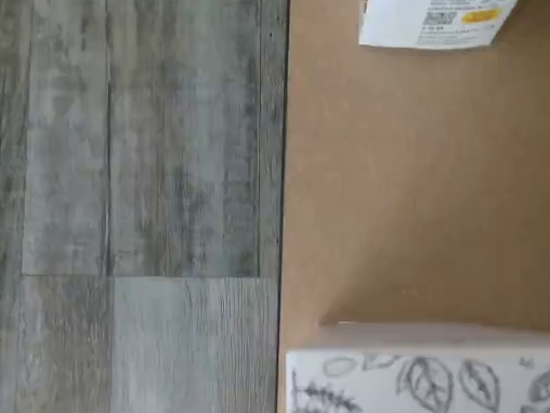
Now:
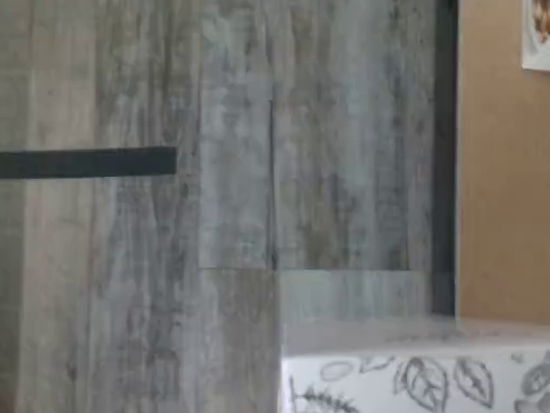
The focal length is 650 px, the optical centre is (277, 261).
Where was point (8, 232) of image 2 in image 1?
out of view
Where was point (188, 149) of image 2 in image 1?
[14, 138]
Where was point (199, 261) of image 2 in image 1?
[23, 267]
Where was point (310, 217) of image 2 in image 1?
[150, 216]
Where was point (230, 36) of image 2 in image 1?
[64, 10]
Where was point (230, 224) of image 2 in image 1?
[59, 224]
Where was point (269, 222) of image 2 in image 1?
[103, 222]
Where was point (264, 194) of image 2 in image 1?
[99, 190]
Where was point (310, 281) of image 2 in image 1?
[149, 289]
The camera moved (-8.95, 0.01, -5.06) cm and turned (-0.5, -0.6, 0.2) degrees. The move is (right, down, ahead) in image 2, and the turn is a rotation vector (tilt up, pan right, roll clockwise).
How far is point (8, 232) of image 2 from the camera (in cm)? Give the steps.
Match in image 1: out of view, so can't triangulate
Estimated depth ≈ 43.6 cm
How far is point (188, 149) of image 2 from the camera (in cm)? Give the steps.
Match in image 1: (14, 138)
Lens distortion: small
With the camera's turn undone = (14, 138) rotated by (0.5, 0.6, -0.2) degrees = (21, 134)
Parallax in x = 21 − 188 = -167 px
Pixels from centre = 21 − 277 = -256 px
Depth = (focal length × move right − pixels from centre × move ahead) ÷ parallax = (650 × (-8.95) − (-256) × (-5.06)) ÷ (-167) = (-5817.5 − 1295.36) ÷ (-167) = -7112.86 ÷ (-167) = 42.6 cm
